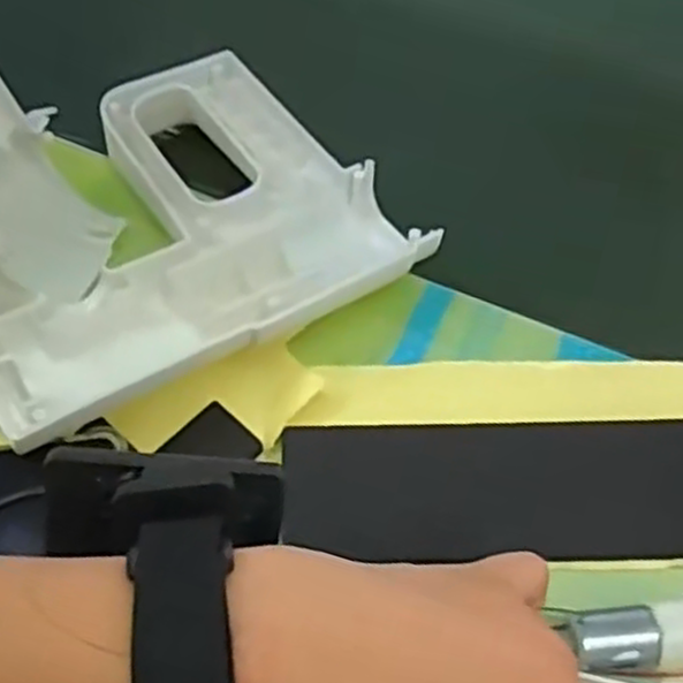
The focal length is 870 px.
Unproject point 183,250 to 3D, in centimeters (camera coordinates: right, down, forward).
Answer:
(-6.8, -3.8, 38.5)

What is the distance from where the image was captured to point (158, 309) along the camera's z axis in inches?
14.95

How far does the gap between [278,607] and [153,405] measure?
174 millimetres

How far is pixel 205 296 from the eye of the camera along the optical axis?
0.38 metres

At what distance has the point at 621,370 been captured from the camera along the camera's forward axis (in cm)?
38.8

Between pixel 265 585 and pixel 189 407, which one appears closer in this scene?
pixel 265 585

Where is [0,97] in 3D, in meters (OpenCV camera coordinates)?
(-0.138, -0.097, 0.369)

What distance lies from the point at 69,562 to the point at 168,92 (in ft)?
1.02

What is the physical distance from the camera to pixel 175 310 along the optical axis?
37.9cm

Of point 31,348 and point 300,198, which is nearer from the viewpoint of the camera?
point 31,348

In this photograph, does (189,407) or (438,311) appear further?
(438,311)

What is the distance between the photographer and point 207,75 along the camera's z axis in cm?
48.4

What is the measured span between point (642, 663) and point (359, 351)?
0.18 meters

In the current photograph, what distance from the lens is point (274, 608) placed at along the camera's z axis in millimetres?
209

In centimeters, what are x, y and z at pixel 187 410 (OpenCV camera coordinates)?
(-6.6, 3.0, 37.0)

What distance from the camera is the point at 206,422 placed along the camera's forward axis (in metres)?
0.37

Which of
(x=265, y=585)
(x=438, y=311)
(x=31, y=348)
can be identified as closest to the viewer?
(x=265, y=585)

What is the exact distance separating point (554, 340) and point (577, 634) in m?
0.14

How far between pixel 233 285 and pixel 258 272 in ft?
0.05

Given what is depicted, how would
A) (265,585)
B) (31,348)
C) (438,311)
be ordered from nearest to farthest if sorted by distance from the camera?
1. (265,585)
2. (31,348)
3. (438,311)

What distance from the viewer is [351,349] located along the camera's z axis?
399mm

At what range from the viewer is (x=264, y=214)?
41.7 centimetres

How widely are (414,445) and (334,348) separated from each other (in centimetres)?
7.6
